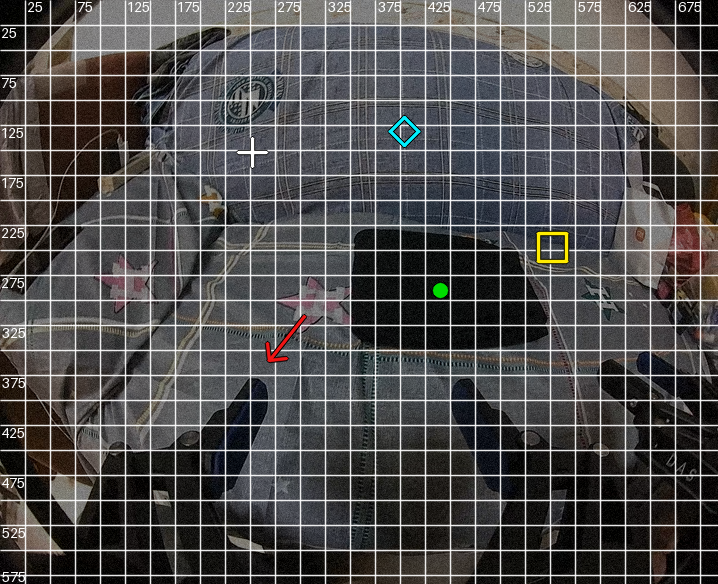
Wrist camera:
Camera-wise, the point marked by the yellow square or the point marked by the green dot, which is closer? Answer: The point marked by the green dot
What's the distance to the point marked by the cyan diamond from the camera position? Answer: ~43.3 centimetres
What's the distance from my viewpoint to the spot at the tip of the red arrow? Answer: ~26.0 centimetres
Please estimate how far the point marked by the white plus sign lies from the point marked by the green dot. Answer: ~45.1 centimetres
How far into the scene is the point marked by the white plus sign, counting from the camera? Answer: ~45.2 centimetres
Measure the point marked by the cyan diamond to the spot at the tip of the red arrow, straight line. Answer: ~45.5 centimetres
